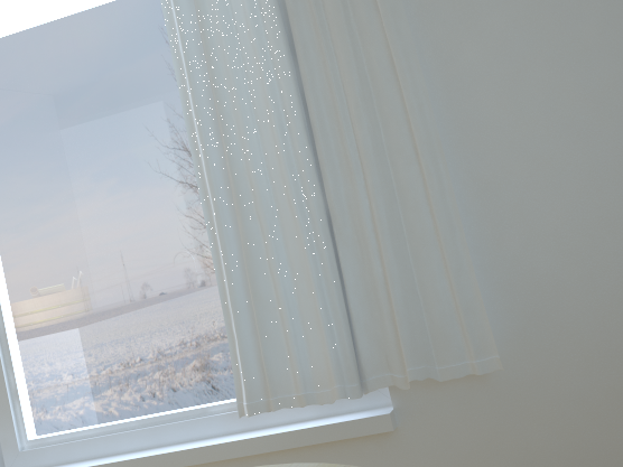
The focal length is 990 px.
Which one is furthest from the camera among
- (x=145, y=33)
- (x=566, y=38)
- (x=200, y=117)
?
(x=145, y=33)

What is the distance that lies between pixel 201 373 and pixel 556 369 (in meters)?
1.10

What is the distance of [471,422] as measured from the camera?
9.27ft

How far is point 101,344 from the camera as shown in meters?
3.26

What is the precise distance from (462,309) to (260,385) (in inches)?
24.8

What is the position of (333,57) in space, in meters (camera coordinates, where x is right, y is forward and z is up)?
(0.06, 2.80, 0.50)

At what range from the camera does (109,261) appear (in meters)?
3.23

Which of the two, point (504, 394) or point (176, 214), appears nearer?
point (504, 394)

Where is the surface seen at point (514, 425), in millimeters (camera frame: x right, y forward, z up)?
(559, 2792, -523)

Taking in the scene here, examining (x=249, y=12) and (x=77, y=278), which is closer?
(x=249, y=12)

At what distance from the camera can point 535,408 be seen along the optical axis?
2771 millimetres

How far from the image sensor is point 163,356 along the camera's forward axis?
10.5ft

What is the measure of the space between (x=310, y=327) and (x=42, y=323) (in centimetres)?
102

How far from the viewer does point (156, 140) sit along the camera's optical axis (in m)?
3.16

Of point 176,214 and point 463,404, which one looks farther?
point 176,214

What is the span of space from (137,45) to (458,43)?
106cm

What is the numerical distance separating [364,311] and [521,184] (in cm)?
56

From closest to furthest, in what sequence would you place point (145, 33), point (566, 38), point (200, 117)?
point (566, 38) < point (200, 117) < point (145, 33)

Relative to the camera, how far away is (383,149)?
109 inches

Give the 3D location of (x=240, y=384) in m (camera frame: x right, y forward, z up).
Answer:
(-0.21, 2.97, -0.44)

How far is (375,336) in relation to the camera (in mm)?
2802

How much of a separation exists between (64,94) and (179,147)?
1.48 feet

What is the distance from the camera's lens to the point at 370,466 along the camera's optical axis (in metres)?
2.92
